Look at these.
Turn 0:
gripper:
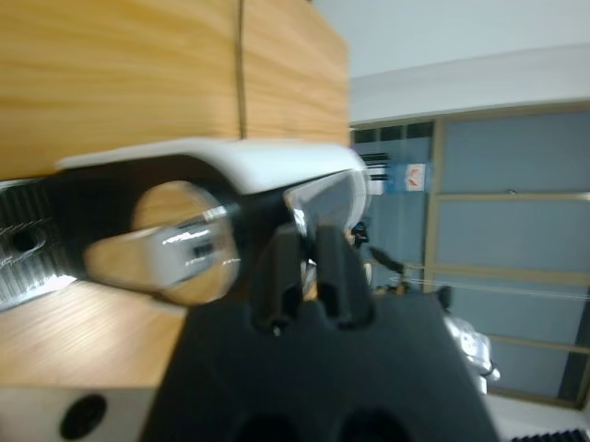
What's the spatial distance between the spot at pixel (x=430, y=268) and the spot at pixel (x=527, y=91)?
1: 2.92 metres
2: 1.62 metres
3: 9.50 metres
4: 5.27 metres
2
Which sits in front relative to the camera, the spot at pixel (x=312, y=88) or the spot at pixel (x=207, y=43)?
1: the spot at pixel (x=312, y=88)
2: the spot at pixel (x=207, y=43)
2
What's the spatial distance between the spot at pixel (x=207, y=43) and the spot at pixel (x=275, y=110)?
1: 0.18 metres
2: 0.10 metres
1
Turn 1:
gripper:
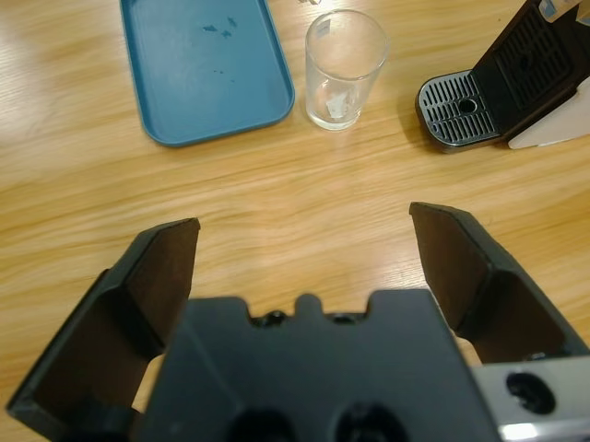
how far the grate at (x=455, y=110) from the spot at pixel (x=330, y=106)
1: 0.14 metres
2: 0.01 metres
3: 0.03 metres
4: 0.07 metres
1
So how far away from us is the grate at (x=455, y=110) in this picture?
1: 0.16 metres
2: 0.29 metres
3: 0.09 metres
2
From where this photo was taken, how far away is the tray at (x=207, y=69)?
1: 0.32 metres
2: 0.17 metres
1
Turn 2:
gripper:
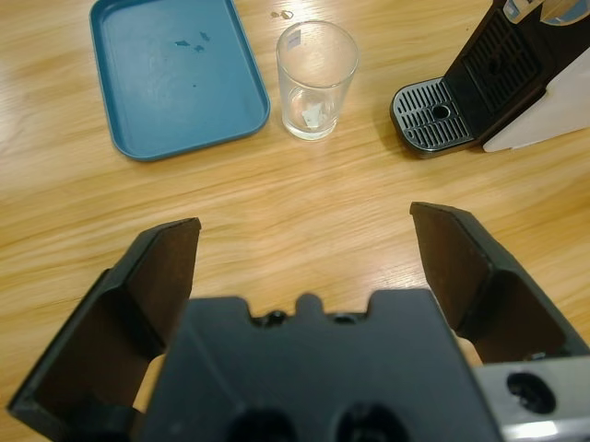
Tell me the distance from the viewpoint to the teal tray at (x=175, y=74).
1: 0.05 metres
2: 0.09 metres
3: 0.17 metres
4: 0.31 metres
4
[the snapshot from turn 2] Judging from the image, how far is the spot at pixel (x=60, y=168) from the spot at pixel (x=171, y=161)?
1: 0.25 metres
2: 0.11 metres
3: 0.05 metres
2
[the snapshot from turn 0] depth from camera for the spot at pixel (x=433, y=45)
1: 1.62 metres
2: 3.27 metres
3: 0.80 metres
1
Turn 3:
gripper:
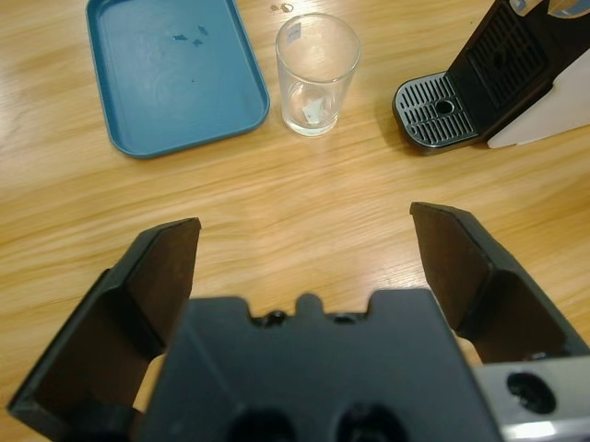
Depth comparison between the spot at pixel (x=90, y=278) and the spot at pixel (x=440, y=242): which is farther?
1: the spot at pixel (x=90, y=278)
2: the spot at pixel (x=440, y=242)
1
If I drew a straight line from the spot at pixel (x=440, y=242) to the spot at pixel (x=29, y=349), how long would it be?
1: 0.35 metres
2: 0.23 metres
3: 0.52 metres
1
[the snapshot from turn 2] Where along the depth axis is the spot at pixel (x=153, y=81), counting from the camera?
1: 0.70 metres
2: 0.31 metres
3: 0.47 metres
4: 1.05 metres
2
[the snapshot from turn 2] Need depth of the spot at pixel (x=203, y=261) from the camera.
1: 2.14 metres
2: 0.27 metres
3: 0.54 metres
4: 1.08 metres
2
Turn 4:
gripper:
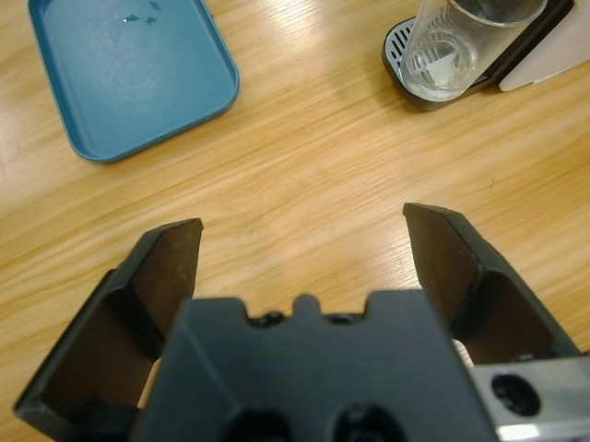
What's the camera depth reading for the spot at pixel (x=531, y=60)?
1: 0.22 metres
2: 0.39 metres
1
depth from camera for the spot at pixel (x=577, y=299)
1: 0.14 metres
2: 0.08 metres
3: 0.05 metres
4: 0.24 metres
4
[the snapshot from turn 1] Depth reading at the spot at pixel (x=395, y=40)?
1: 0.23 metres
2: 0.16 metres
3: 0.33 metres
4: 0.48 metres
3
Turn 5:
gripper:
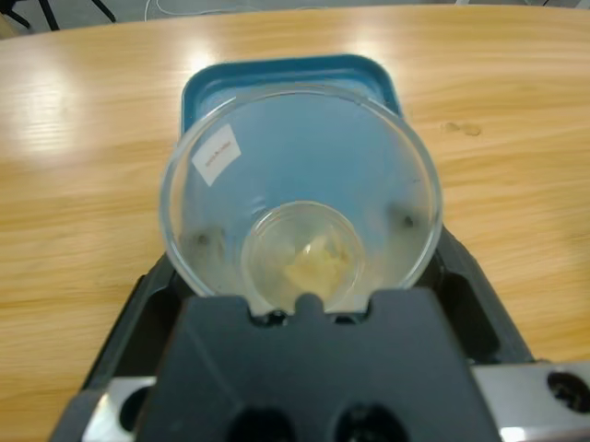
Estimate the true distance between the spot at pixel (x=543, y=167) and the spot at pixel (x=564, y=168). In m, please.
0.02 metres
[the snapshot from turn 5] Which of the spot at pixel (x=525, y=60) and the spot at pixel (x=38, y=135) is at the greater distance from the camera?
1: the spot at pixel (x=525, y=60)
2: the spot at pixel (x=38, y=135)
1
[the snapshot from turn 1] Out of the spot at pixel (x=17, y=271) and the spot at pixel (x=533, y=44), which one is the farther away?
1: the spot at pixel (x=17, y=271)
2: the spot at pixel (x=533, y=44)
1
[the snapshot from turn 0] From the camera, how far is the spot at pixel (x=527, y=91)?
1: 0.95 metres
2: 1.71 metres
2
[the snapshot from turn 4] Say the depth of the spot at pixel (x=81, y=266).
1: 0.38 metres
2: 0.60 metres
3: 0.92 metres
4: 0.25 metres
4
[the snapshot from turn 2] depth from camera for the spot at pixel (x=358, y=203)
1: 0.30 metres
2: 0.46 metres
1
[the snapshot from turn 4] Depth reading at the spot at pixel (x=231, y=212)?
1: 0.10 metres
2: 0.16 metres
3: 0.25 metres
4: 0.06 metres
3
